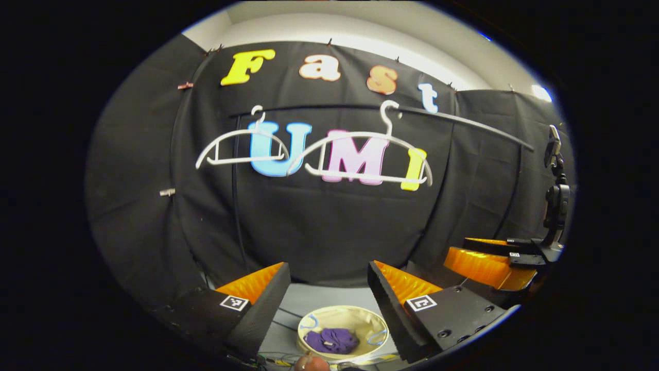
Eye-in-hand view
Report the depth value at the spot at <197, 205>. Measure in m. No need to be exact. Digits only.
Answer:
0.72
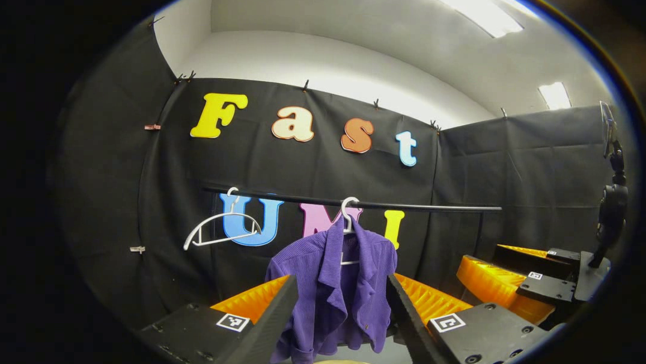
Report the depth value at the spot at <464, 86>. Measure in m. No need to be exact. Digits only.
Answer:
1.64
